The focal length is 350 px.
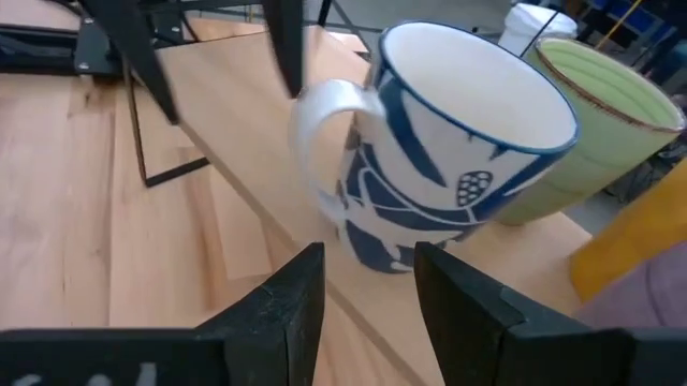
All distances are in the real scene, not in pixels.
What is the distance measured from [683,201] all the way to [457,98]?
12.4 cm

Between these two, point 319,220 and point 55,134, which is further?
point 55,134

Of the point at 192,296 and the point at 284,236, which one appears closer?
the point at 284,236

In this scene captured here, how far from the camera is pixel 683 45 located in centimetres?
232.6

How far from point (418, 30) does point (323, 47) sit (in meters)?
0.213

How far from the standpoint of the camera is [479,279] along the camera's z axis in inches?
3.10

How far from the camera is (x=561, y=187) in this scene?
20.4 centimetres

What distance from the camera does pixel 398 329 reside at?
0.178 m

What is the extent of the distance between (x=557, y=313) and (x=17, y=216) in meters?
0.402

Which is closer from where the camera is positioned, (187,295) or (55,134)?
(187,295)

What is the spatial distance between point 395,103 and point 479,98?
58 mm

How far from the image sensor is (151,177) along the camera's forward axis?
1.191 ft

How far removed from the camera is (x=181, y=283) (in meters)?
0.305

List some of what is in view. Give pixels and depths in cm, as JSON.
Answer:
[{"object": "raised wooden shelf", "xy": [252, 187], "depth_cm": 21.1}]

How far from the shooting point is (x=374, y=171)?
14.5 centimetres

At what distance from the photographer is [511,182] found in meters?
0.127

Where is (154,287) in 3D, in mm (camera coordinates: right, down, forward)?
(-161, 79, 297)

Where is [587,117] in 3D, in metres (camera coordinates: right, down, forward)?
(0.122, -0.039, 0.170)
